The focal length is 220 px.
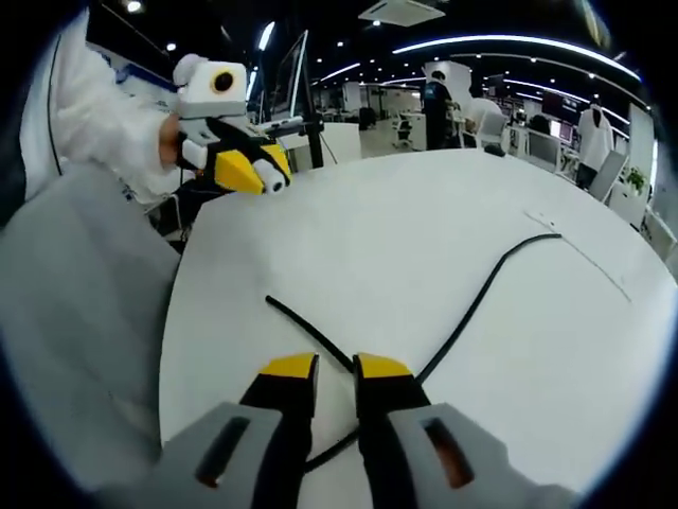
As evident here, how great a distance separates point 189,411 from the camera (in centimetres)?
11.4

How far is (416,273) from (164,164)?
12.63 inches

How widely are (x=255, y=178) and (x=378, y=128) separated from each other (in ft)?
18.779

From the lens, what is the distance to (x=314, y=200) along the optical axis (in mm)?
395

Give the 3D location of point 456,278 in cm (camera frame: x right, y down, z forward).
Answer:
(11.9, 2.3, 20.5)

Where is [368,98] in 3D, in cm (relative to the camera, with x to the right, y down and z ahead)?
(76.5, -414.4, 476.7)

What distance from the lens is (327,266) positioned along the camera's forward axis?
0.242m

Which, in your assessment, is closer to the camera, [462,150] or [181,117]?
[181,117]

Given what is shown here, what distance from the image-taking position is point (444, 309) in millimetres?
178

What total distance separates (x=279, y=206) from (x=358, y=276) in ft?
0.795

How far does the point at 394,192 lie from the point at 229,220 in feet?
1.025

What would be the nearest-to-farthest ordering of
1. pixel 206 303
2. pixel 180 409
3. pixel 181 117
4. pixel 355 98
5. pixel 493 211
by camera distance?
pixel 180 409
pixel 181 117
pixel 206 303
pixel 493 211
pixel 355 98

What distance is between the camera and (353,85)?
4.577 meters

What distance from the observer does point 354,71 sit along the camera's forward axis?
169.72 inches

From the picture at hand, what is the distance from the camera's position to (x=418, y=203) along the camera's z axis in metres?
0.348

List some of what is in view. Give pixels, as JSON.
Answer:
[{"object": "cable", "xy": [308, 328]}]

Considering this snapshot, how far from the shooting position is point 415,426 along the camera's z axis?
0.048 m

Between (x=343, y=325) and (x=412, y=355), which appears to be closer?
(x=412, y=355)
